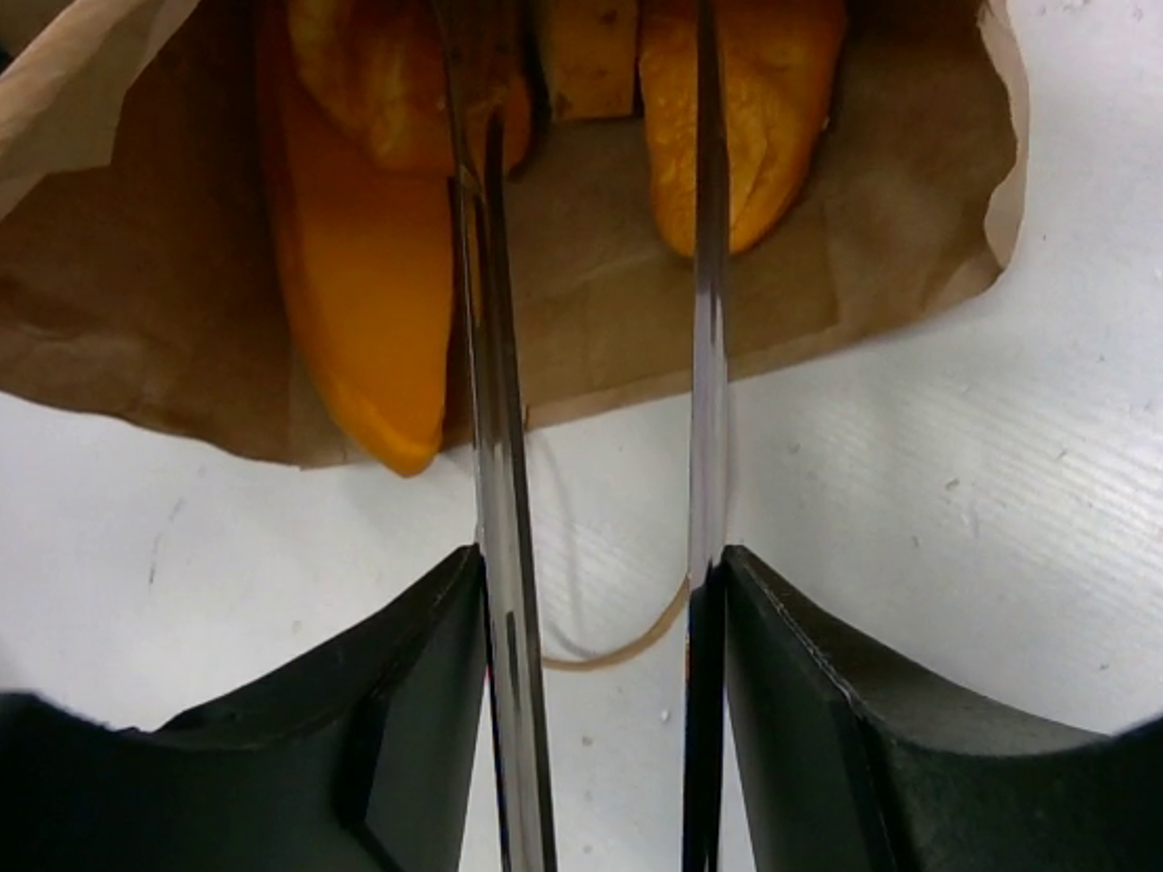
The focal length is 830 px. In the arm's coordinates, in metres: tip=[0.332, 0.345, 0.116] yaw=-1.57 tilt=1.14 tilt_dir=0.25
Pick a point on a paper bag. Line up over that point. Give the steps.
Paper bag: pixel (101, 273)
Spot straight below the gripper: (778, 555)
Error right in the image ≈ -0.143 m
Error up in the image ≈ 0.072 m
Image right, in the arm's axes = (cos(yaw), sin(yaw)) = (cos(-1.57), sin(-1.57)) = (0.001, -1.000)
Image up, in the arm's axes = (-sin(yaw), cos(yaw)) = (1.000, 0.001)
Move = error right × image right + error up × image up = -0.143 × (0.001, -1.000) + 0.072 × (1.000, 0.001) = (0.072, 0.143) m
New position = tip + move = (0.332, 0.345) + (0.072, 0.143) = (0.404, 0.488) m
Distance to move = √(0.072² + 0.143²) = 0.160 m
Lined up before the move (within 0.02 m)? 0.160 ≥ 0.02, so no
